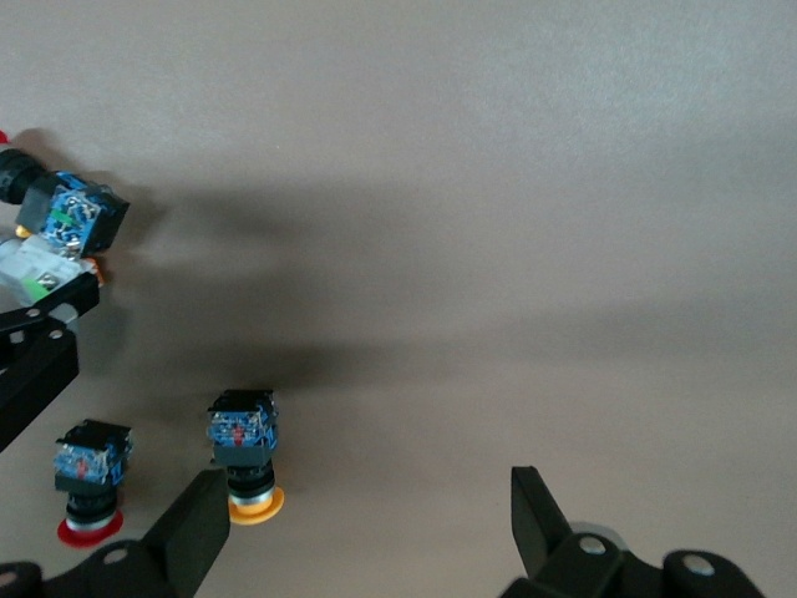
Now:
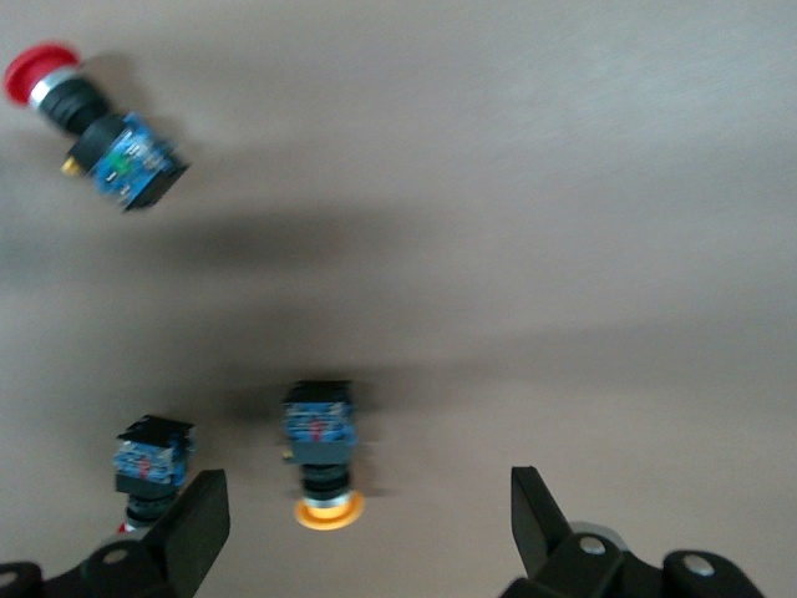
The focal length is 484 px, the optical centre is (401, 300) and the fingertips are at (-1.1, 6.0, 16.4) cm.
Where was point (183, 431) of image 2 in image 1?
[122, 434]
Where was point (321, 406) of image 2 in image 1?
[242, 415]
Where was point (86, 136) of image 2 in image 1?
[27, 199]
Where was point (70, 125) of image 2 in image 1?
[11, 194]
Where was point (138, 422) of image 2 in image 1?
[78, 427]
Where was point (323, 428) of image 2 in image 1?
[244, 434]
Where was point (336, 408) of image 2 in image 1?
[256, 416]
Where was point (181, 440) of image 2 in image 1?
[118, 442]
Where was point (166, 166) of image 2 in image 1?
[105, 207]
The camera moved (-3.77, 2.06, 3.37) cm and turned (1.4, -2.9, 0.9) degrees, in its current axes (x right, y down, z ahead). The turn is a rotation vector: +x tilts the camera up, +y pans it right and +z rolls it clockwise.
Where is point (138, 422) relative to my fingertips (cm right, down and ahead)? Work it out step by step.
Match in image 1: (78, 427)
Lens distortion: small, but the parallax is too slight for a reliable depth
Depth ≈ 29.6 cm
Right of the camera = (x - centre x) · depth / focal length = (138 - 401) · 29.6 / 484 = -16.1 cm
Down from the camera = (y - centre y) · depth / focal length = (422 - 300) · 29.6 / 484 = 7.5 cm
From the fingertips = (right, down, depth) - fingertips = (-16.1, 7.5, 29.6) - (-1.1, 6.0, 16.4) = (-15.0, 1.5, 13.2) cm
Between the fingers? no
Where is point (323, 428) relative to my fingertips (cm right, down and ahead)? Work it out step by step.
Match in image 1: (244, 434)
Lens distortion: small
With the camera's turn undone = (244, 434) rotated by (-1.4, 2.9, -0.9) degrees = (272, 447)
Disparity in x = 272 - 323 = -51 px
Pixels from centre = 272 - 401 = -129 px
Depth = (focal length · move right - pixels from centre · move ahead) / disparity = (484 · (-3.77) - (-129) · 3.37) / (-51) = (-1824.68 - (-434.73)) / (-51) = -1389.95 / (-51) = 27.3 cm
Right of the camera = (x - centre x) · depth / focal length = (323 - 401) · 27.3 / 484 = -4.4 cm
Down from the camera = (y - centre y) · depth / focal length = (428 - 300) · 27.3 / 484 = 7.2 cm
From the fingertips = (right, down, depth) - fingertips = (-4.4, 7.2, 27.3) - (-1.1, 6.0, 16.4) = (-3.3, 1.2, 10.9) cm
Between the fingers? no
